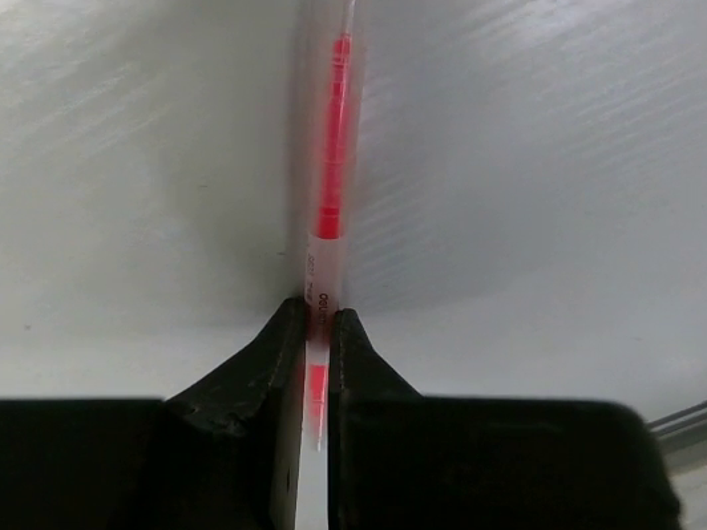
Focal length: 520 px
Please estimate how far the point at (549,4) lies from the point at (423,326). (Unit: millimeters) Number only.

96

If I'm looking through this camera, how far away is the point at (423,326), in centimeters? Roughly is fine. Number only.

17

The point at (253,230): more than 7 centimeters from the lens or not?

Yes.

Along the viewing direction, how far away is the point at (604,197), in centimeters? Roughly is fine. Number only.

14

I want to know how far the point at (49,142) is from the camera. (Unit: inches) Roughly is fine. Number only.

4

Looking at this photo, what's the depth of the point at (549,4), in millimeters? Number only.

104

